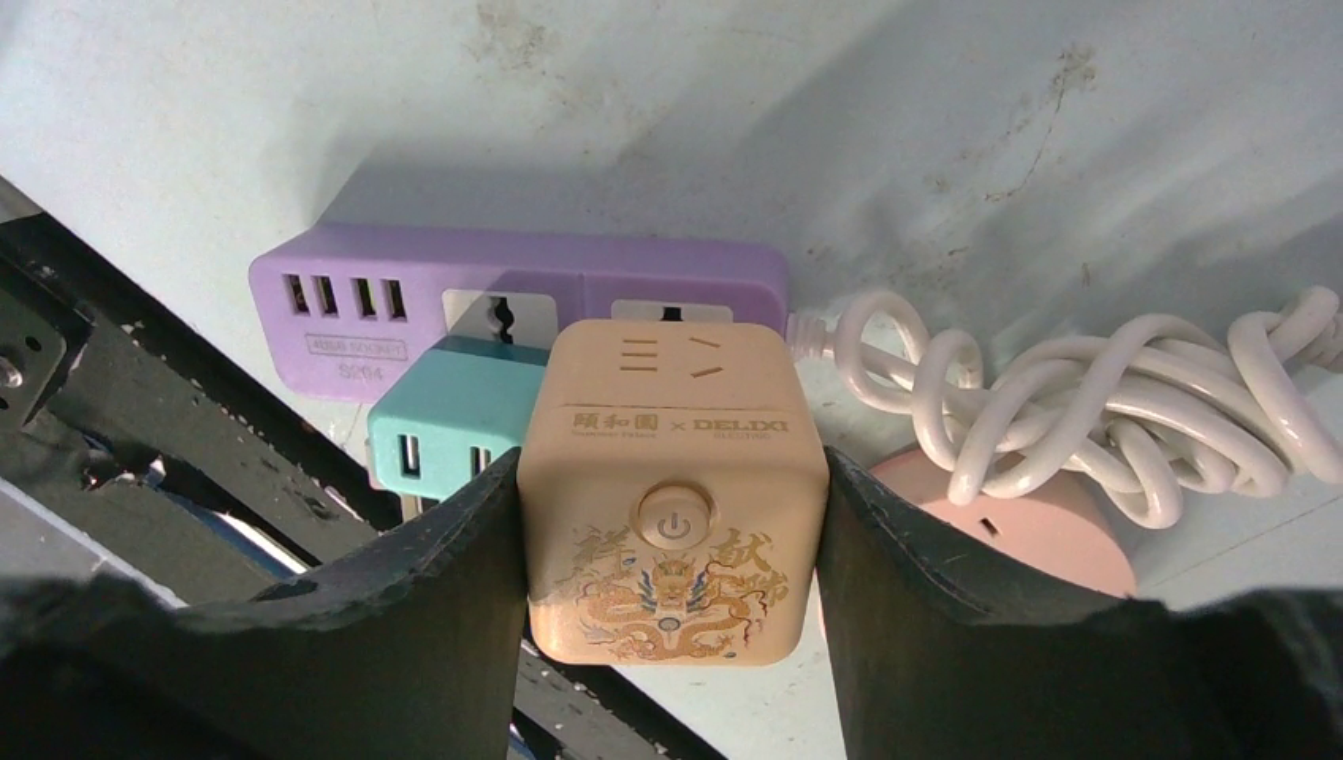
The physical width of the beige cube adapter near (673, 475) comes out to 54 mm.
